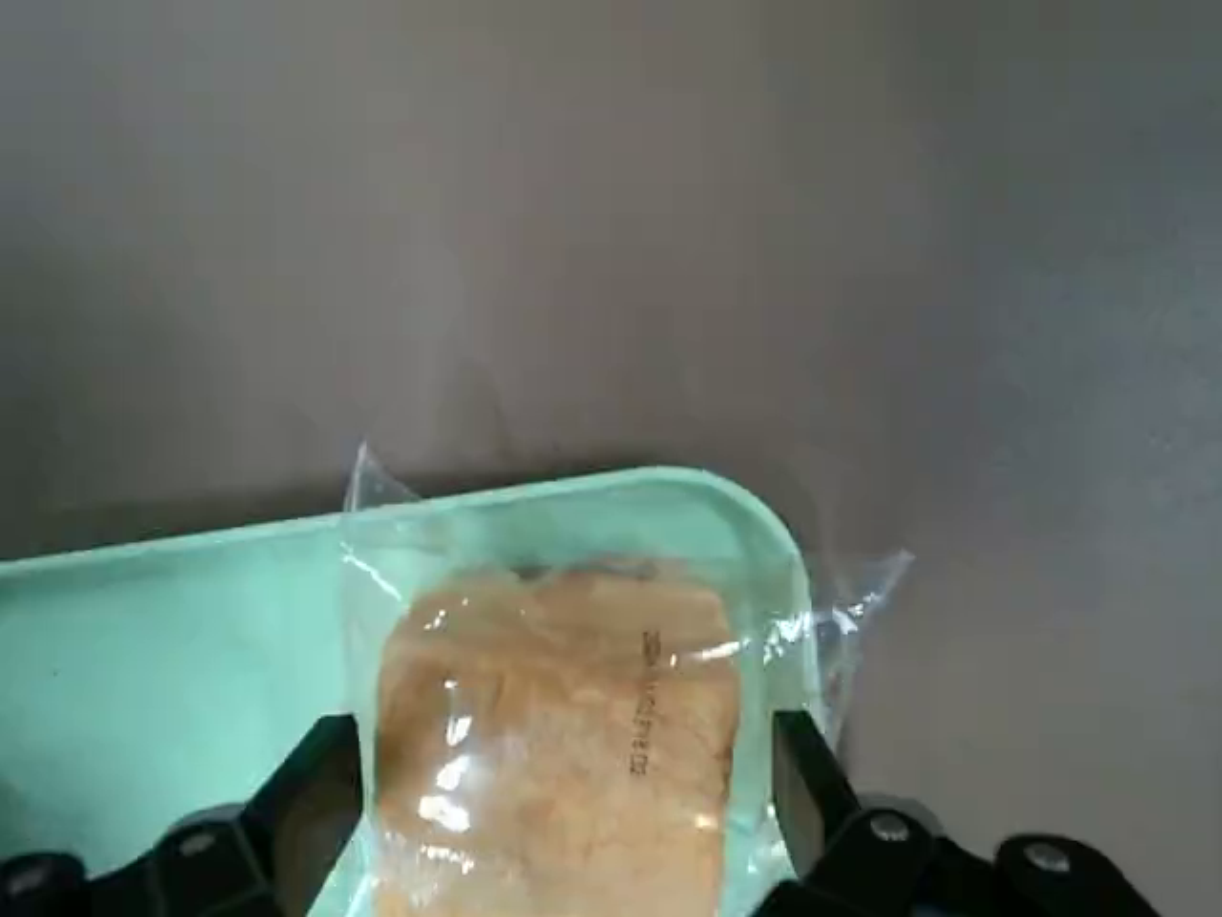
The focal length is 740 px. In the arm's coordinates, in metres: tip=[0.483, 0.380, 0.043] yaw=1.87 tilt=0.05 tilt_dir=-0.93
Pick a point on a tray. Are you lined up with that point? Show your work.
Tray: pixel (167, 667)
Spot straight below the gripper: (572, 720)
Offset right in the picture ~ -0.112 m
Offset up in the picture ~ -0.005 m (measured parallel to the ground, though from here the point appears above the landing spot)
Picture right, in the arm's axes = (cos(yaw), sin(yaw)) = (cos(1.87), sin(1.87)) = (-0.295, 0.956)
Picture up, in the arm's axes = (-sin(yaw), cos(yaw)) = (-0.956, -0.295)
Move = offset right * picture right + offset up * picture up = -0.112 * (-0.295, 0.956) + (-0.005) * (-0.956, -0.295) = (0.038, -0.106) m
Target = tip + move = (0.483, 0.380) + (0.038, -0.106) = (0.521, 0.274) m
Length of the move = sqrt(0.038**2 + (-0.106)**2) = 0.113 m
Lined up (within 0.02 m)? 0.113 >= 0.02, so no
